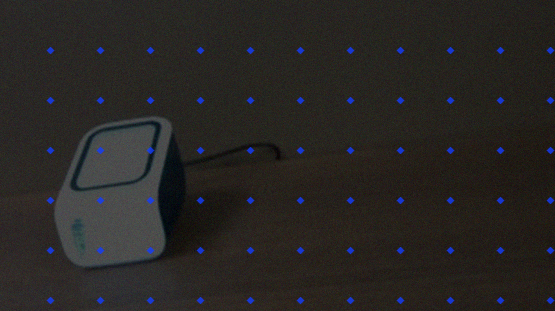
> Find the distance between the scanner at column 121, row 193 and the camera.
Estimated at 50.5 cm.
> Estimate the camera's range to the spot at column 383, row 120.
62.1 cm from the camera.
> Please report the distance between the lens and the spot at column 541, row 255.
40.0 cm.
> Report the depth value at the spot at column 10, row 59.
That's 65.0 cm.
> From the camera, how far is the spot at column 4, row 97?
The depth is 67.1 cm.
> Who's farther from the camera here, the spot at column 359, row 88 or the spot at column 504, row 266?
The spot at column 359, row 88 is further away.
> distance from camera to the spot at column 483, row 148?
57.4 cm from the camera.
